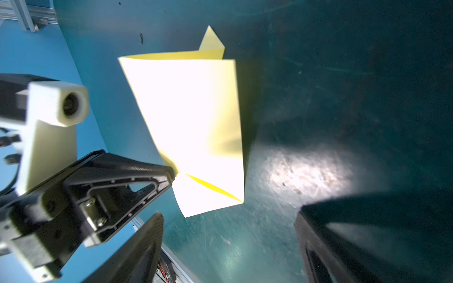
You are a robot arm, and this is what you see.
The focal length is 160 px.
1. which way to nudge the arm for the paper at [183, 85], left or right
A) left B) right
A) left
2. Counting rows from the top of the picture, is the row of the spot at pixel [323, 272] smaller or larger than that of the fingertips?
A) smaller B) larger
B) larger
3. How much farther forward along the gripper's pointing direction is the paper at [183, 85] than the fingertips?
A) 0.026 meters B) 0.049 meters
B) 0.049 meters
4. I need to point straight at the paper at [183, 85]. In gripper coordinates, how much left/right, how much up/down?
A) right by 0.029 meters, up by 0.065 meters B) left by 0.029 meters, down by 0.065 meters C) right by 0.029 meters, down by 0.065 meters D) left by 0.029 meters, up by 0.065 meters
D) left by 0.029 meters, up by 0.065 meters
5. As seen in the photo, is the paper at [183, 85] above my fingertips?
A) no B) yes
B) yes
